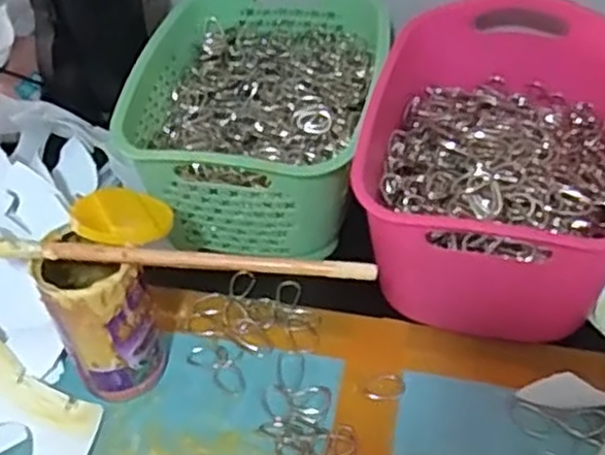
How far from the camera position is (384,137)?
0.586m

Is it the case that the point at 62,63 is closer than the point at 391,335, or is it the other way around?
the point at 391,335

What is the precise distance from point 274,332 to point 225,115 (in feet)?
0.668

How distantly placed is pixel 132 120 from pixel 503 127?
0.291m

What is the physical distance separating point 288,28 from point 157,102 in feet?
0.524

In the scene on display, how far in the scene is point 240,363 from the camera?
54.1cm

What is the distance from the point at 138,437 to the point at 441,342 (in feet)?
0.735

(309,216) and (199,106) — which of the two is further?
(199,106)

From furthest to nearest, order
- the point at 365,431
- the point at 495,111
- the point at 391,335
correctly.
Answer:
the point at 495,111 → the point at 391,335 → the point at 365,431

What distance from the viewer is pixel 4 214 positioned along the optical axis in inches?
23.89

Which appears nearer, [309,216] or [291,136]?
[309,216]

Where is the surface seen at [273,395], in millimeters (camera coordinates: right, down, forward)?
(-20, 118, 522)

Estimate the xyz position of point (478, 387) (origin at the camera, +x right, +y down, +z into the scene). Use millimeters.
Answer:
(121, 109, 517)

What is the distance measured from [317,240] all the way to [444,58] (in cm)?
21.0

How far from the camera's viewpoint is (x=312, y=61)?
67.1cm

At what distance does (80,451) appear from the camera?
492mm

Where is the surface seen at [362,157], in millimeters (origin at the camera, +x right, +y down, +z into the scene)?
(41, -48, 514)

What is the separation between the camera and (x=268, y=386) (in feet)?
1.730

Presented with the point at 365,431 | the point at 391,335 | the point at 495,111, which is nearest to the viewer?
the point at 365,431

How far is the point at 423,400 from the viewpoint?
1.685 feet

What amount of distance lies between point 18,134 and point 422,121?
0.348 meters

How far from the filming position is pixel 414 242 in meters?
0.507

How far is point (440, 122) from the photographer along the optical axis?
599mm
